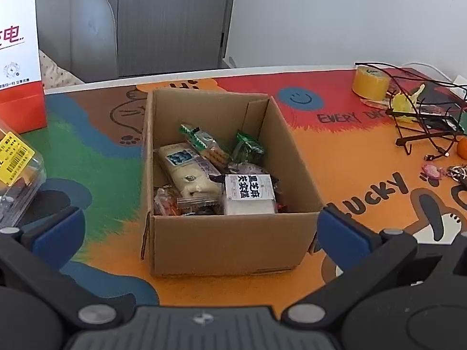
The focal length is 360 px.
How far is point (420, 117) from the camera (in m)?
0.625
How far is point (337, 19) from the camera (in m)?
1.260
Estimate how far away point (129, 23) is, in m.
1.956
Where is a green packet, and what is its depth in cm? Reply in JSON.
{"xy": [249, 151], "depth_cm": 42.5}
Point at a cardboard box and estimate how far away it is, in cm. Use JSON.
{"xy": [204, 243], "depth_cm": 27.9}
